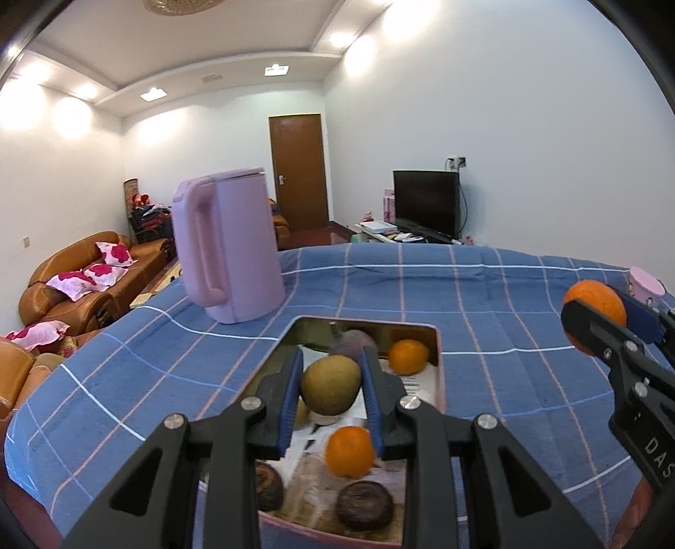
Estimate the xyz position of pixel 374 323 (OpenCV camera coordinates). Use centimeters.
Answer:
(4.4, 3.5, 25.4)

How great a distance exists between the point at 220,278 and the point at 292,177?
4130 mm

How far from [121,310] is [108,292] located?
0.186 m

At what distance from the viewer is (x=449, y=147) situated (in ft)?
4.878

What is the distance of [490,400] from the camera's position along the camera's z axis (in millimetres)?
191

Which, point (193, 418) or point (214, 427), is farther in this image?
point (193, 418)

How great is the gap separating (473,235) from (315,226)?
10.643 ft

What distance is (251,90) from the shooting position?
3207 mm

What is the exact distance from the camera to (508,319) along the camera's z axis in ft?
0.986

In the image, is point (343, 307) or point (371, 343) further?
point (343, 307)

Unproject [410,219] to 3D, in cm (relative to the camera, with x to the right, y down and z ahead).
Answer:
(64.6, -55.7, 195.7)

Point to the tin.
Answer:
[436, 364]

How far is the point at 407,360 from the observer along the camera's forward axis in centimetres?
22.9

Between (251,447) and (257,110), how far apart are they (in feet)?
15.116

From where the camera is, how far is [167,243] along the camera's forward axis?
2928mm

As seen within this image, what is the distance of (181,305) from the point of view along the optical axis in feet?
1.237

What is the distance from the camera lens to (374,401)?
0.080 metres

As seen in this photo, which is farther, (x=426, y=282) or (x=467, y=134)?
(x=467, y=134)
